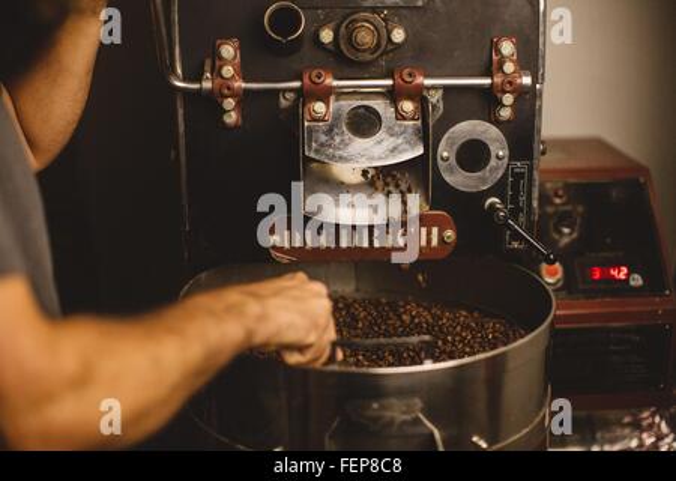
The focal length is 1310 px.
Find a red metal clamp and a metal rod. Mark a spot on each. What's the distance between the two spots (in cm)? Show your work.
Red metal clamp: at (229, 81), depth ≈ 167.9 cm
Metal rod: at (376, 83), depth ≈ 168.3 cm
Offset in the image plane ≈ 18.9 cm
Depth offset = 168.3 - 167.9 = 0.4 cm
Straight-line distance = sqrt(offset in the image plane^2 + depth offset^2) = sqrt(18.9^2 + 0.4^2) = 18.9 cm
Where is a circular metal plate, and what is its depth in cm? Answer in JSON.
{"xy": [458, 142], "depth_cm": 172.6}
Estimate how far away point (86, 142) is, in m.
2.16
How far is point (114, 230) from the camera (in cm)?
221.8
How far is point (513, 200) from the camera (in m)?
1.75
